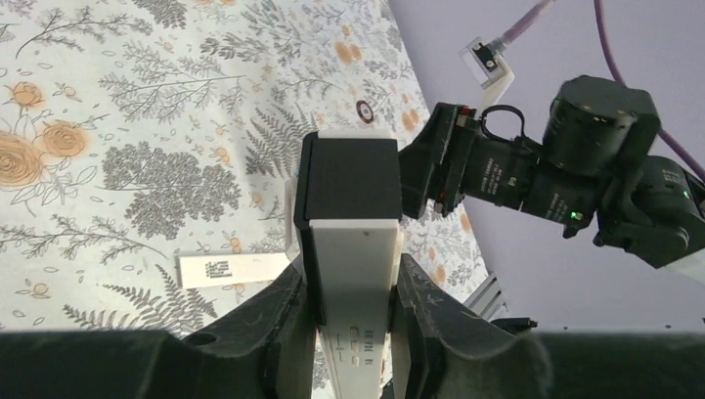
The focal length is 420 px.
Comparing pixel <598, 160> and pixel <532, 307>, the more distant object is pixel <532, 307>.
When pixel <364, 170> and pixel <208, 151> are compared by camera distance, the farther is pixel <208, 151>.
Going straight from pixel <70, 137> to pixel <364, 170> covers 13.0 inches.
